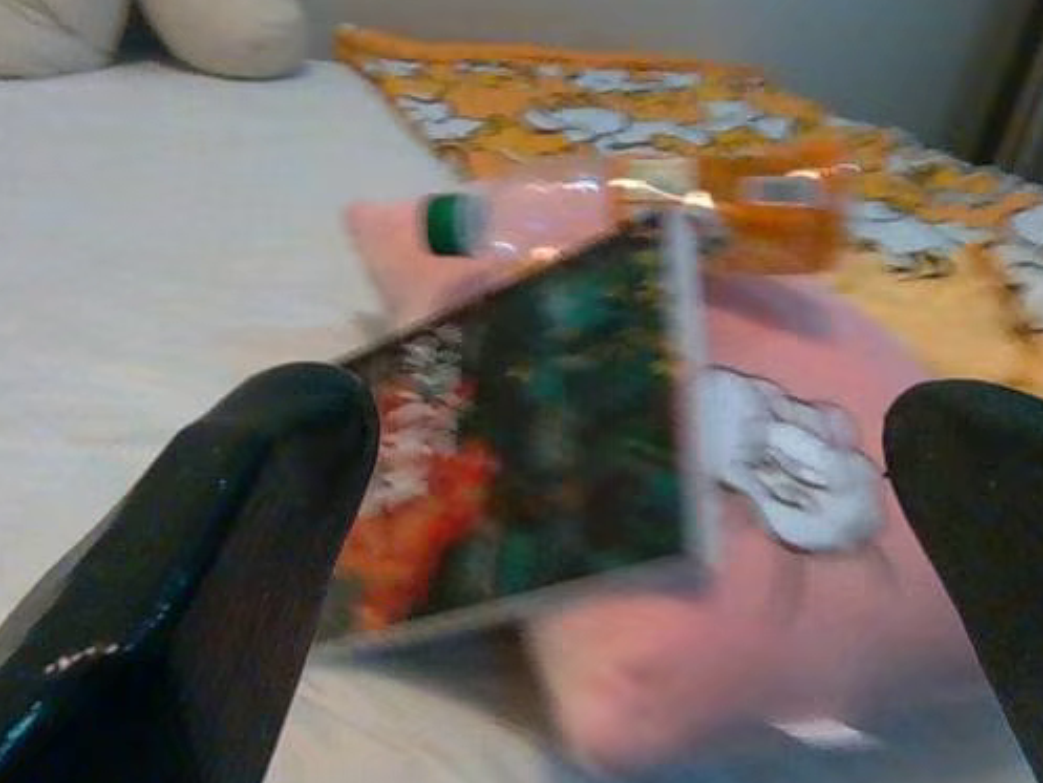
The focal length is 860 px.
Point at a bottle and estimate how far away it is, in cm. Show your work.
Position in the image: (764, 206)
Opposite edges: (424, 233), (841, 201)
Span in the image = √((841 − 424)² + (233 − 201)²) = 418 px
True span ≈ 17.1 cm
Depth = focal length × true span / span in the image = 860 × 17.1 / 418 = 35.2 cm
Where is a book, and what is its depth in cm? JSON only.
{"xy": [536, 479], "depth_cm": 29.8}
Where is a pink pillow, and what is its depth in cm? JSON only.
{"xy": [794, 637], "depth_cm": 25.4}
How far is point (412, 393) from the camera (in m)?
0.366
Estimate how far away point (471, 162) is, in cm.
86.4
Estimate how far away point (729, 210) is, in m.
0.331
